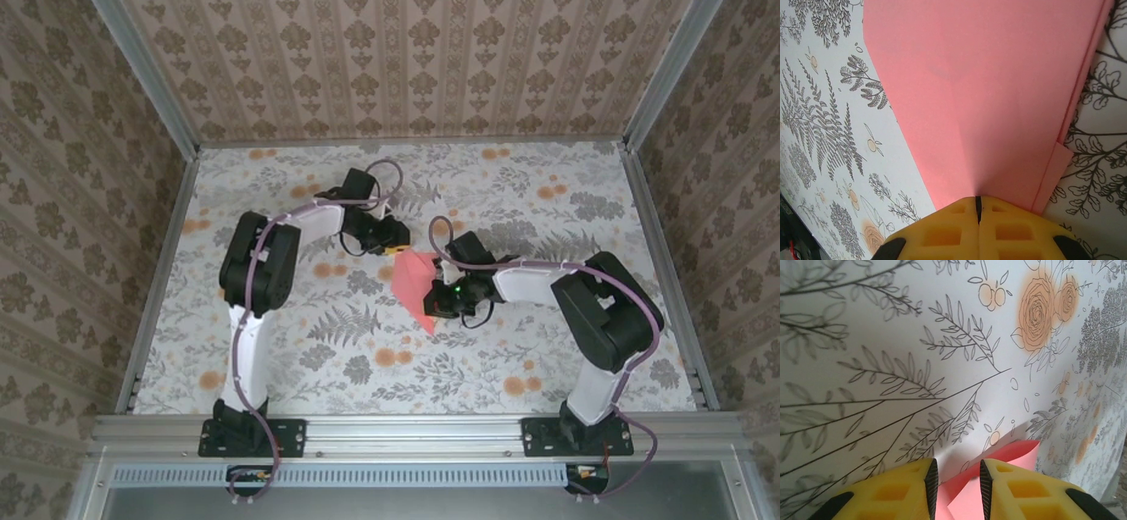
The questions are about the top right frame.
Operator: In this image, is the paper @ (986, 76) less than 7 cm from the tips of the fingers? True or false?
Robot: true
